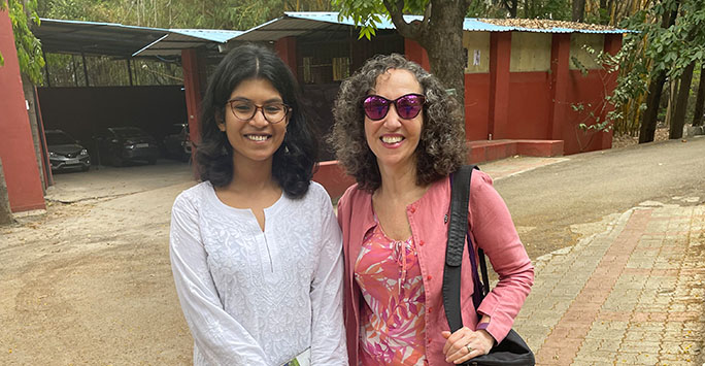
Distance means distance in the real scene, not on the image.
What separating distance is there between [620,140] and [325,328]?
18480mm

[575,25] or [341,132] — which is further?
[575,25]

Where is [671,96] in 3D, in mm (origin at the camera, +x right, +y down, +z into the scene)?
(12719, -3452, 20750)

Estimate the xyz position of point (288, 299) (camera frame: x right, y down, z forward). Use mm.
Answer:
(-212, 383, 1711)

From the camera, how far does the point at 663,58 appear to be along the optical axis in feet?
34.9

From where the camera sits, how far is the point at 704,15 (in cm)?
927

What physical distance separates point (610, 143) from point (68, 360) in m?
15.8

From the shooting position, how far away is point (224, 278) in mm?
1655

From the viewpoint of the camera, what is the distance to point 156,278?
581cm

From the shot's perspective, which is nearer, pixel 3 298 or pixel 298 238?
pixel 298 238

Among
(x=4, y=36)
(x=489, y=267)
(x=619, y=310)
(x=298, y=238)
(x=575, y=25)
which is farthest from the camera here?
(x=575, y=25)

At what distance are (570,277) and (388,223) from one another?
11.2ft

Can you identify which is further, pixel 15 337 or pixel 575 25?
pixel 575 25

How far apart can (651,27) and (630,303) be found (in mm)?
10860

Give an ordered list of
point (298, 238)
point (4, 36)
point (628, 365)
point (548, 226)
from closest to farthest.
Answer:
point (298, 238)
point (628, 365)
point (548, 226)
point (4, 36)

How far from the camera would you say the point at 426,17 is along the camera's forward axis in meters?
5.23

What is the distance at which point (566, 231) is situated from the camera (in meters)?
6.02

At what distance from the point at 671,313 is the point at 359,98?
122 inches

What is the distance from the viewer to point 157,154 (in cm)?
1858

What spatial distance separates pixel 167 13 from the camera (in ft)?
68.3

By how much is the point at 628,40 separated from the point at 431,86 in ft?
43.5

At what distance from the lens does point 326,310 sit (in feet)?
5.85

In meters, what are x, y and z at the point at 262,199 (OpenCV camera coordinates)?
(-0.32, 0.06, 1.84)
